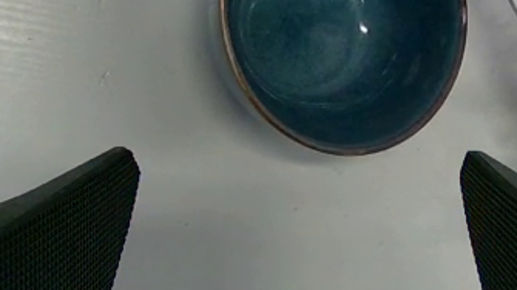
The blue bowl at <344, 0> lands on which side, left or right, if the image is flipped side-to-side?
=> left
The blue bowl at <344, 0> should sit in the middle of the final image. Adding canvas is not allowed, only trimming: which side, right or left?
=> left
